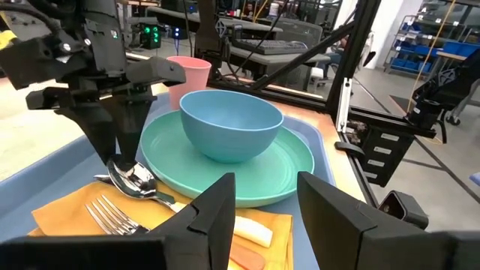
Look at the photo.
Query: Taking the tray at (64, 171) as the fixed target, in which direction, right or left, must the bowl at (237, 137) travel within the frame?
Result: left
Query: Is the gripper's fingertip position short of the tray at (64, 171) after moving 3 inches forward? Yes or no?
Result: yes
